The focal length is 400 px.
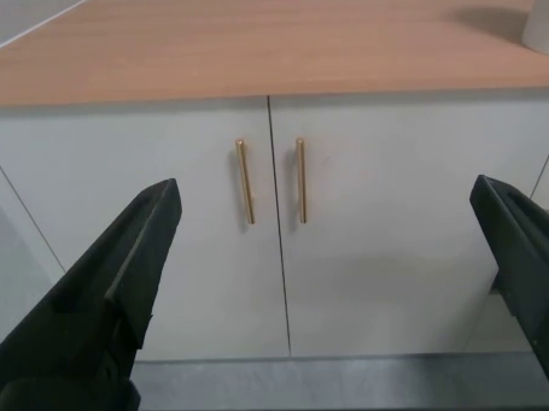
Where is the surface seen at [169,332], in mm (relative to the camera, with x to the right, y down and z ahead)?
(-224, 271, 862)

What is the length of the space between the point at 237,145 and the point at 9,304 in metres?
0.464

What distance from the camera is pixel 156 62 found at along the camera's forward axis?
0.562m

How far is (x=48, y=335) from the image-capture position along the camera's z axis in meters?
0.074

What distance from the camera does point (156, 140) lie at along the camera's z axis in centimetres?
54.7

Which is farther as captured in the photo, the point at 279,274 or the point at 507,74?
the point at 279,274

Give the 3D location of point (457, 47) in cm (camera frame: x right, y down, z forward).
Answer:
(26.1, -22.6, 54.9)

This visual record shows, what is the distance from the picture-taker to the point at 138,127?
0.535 meters

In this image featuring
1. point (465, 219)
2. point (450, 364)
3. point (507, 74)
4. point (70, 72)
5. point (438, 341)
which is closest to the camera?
point (507, 74)

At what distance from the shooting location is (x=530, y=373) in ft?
3.130

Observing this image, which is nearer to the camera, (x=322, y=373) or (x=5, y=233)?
(x=5, y=233)

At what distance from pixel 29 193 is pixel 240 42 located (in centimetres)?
39.0

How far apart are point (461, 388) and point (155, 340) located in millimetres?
744

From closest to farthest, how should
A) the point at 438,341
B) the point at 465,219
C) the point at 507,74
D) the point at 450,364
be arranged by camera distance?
1. the point at 507,74
2. the point at 465,219
3. the point at 438,341
4. the point at 450,364

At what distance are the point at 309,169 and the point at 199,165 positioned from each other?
0.515 feet

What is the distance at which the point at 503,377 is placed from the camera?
955 millimetres

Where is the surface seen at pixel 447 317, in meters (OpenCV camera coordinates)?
(0.365, 0.237, 0.815)

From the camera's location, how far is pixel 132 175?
58.7 cm

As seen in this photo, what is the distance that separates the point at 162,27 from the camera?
28.13 inches

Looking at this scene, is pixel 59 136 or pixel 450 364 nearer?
pixel 59 136

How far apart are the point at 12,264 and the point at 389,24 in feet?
2.424

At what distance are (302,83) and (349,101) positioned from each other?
68 millimetres

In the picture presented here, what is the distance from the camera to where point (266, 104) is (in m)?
0.508
